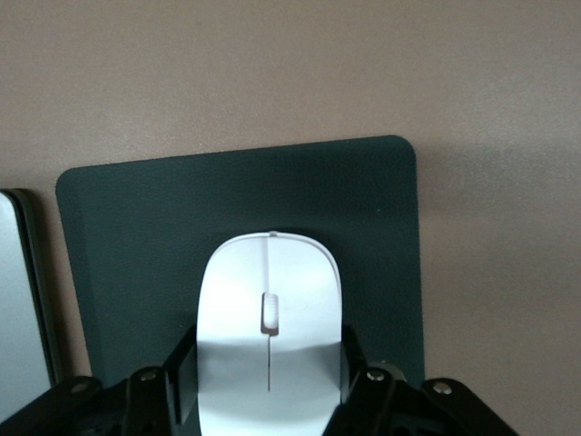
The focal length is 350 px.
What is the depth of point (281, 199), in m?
0.159
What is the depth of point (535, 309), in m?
0.168
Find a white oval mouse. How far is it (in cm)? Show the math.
Location: (269, 308)
Opposite edges: (197, 333), (340, 333)
Size in the image = 340 − 197 = 143 px
Physical size ≈ 5.5 cm
Distance from the camera = focal length × physical size / size in the image = 350 × 5.5 / 143 = 13.5 cm
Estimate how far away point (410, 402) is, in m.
0.108
